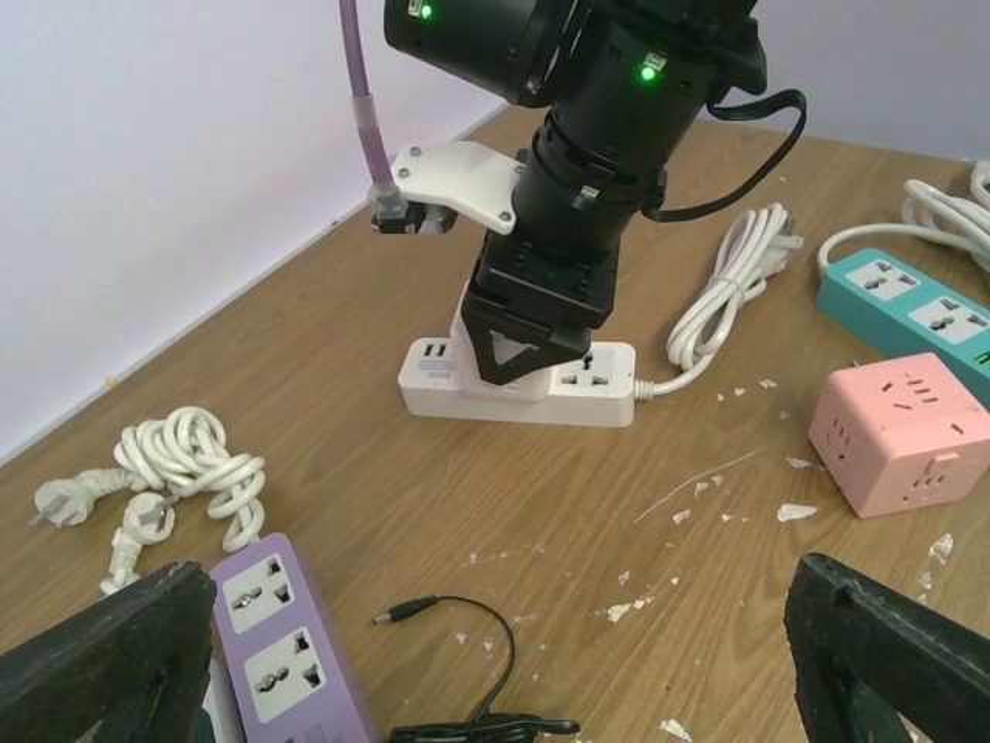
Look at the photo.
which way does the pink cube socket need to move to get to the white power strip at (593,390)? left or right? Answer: left
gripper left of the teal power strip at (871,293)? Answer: yes
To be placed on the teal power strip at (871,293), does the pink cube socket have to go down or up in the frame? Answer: up
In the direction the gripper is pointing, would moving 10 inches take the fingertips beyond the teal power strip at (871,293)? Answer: no
